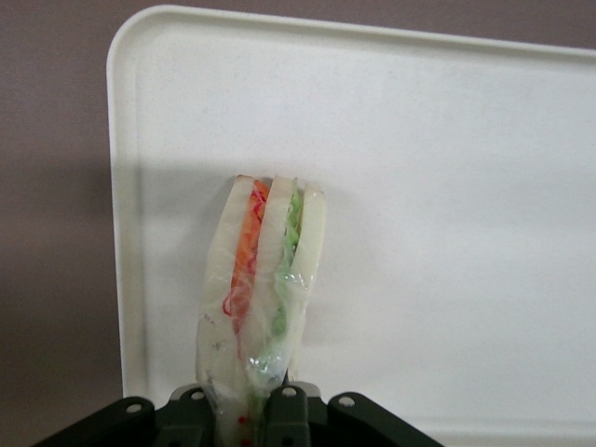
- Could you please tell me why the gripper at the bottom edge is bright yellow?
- It's actually black, not yellow.
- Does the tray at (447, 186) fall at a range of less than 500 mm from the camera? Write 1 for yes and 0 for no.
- 1
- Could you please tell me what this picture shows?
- A black gripper is at a plastic-wrapped sandwich with white bread, over a white tray on a brownish surface.
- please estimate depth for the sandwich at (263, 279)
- That's 137 mm.
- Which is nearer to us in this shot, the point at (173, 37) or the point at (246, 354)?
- the point at (246, 354)
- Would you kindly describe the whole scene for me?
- A large white tray with rounded corners and a raised rim rests on a brownish surface. A clear-wrapped sandwich with layers of pale bread, and red and green fillings, is seen over the tray. The black fingers of a gripper reach in from the bottom edge, at the lower end of the sandwich.
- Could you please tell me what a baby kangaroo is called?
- A joey.
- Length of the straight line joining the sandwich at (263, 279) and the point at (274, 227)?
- Best guess: 27 mm.
